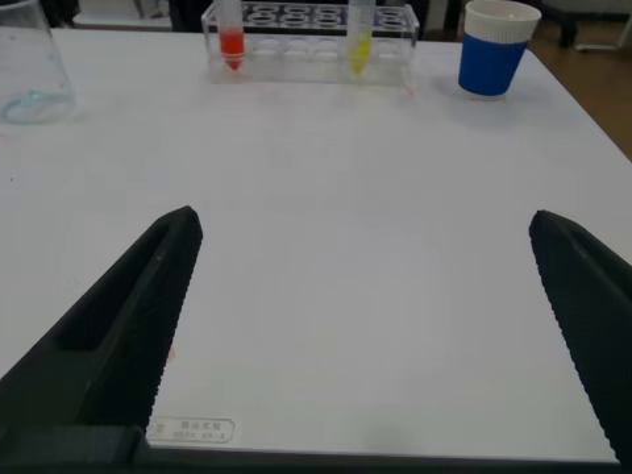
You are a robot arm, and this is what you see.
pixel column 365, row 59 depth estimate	497 mm
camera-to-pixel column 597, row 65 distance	2435 mm
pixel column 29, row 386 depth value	77 mm
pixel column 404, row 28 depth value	509 mm
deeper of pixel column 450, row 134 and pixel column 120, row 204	pixel column 450, row 134
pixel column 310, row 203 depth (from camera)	351 mm
